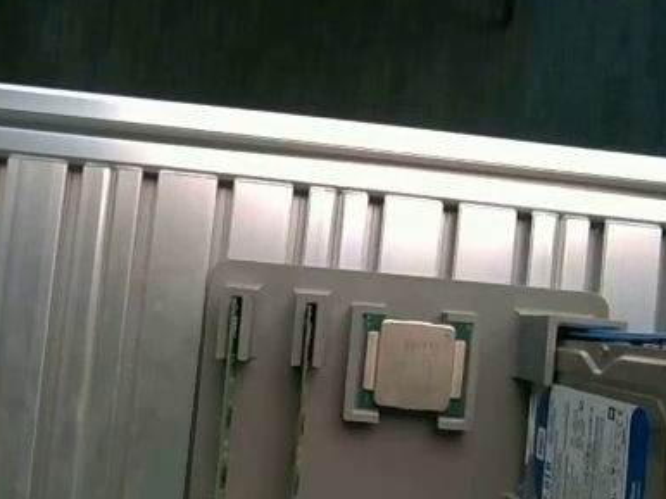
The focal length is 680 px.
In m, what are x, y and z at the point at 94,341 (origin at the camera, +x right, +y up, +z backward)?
(-0.124, -0.048, -0.347)

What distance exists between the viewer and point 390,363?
0.333 m

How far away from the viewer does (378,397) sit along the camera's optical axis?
0.332 metres

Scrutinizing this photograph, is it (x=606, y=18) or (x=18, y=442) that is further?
(x=606, y=18)

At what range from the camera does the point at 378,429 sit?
1.122 feet

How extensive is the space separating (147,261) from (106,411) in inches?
3.17

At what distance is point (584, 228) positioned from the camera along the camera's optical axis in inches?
14.55

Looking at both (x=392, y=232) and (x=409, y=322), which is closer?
(x=409, y=322)

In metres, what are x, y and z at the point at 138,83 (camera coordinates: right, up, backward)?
(-0.346, 0.294, -1.217)

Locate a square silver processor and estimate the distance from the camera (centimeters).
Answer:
[411, 366], 33.4 centimeters

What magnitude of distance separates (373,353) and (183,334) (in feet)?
0.323

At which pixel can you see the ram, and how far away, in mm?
(301, 422), 326 mm

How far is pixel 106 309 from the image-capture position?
0.349 meters

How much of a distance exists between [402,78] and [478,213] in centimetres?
93.9

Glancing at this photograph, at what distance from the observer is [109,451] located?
0.341m

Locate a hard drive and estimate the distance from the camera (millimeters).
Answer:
[615,473], 251 millimeters

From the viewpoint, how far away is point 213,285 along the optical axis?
1.146ft

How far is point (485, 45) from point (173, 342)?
1.086 meters

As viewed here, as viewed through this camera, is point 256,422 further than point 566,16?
No

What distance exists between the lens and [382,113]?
4.091ft

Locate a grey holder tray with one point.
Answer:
[485,303]

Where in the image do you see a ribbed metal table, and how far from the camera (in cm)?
[19,389], 34.1 cm
